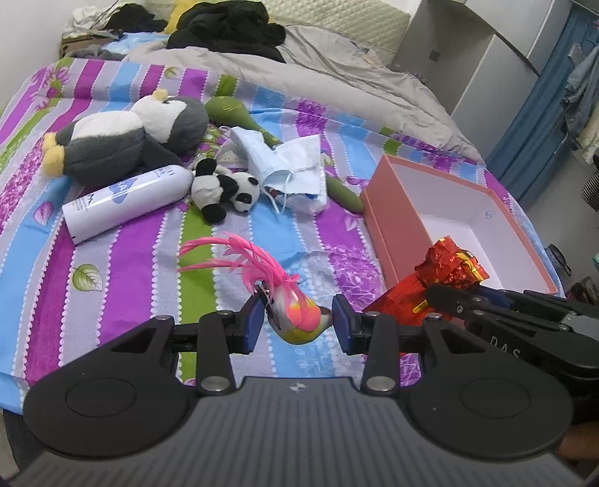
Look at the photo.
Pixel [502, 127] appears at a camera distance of 1.912 meters.
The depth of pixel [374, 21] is 1.539 meters.
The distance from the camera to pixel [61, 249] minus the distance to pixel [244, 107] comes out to -0.340 meters.
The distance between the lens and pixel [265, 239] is 0.424 meters.
